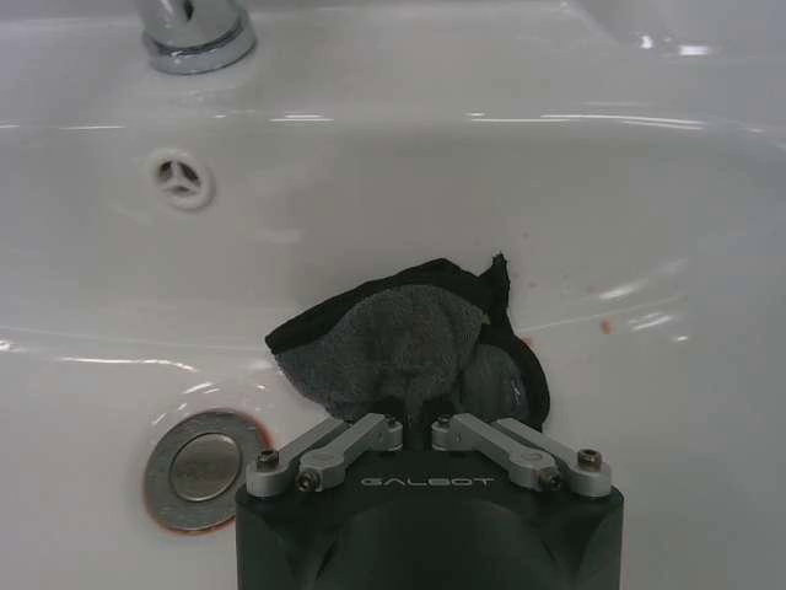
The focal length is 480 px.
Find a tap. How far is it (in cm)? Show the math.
Pixel: (192, 36)
Edges: (143, 37), (254, 37)
Size in the image = 254 - 143 = 111 px
Actual size ≈ 4.4 cm
Distance = focal length * actual size / size in the image = 480 * 4.4 / 111 = 19.0 cm
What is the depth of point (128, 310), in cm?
27.5
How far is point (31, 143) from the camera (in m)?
0.208
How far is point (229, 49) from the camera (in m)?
0.200
